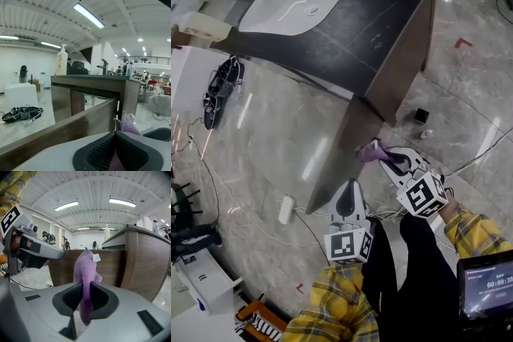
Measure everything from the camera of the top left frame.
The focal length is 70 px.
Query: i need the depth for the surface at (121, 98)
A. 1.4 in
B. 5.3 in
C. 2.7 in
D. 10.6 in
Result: D. 10.6 in
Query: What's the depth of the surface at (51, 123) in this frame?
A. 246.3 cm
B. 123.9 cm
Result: B. 123.9 cm
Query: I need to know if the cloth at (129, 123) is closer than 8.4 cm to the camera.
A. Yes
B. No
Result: B. No
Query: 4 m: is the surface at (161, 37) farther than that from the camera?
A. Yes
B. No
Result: B. No
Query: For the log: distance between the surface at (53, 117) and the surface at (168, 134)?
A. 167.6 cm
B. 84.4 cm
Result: A. 167.6 cm
